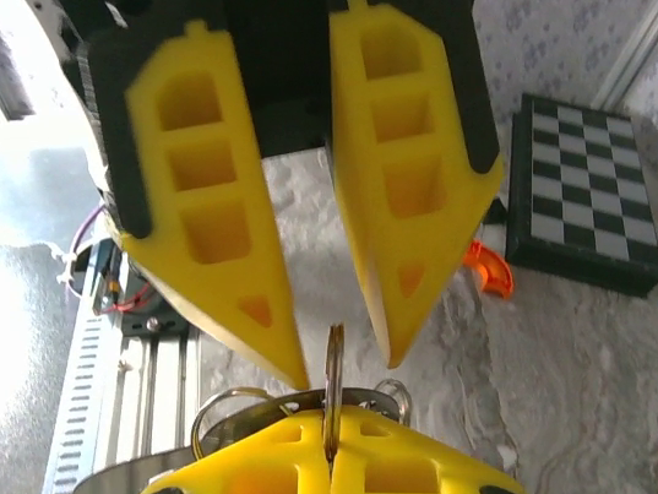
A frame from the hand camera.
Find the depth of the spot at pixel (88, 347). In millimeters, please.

494

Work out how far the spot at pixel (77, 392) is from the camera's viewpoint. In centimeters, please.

46.2

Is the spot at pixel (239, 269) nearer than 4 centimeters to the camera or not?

No.

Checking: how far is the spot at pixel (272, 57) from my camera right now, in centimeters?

11.6

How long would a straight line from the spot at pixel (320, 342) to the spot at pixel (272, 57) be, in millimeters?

431

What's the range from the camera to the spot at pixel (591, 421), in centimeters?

48.8

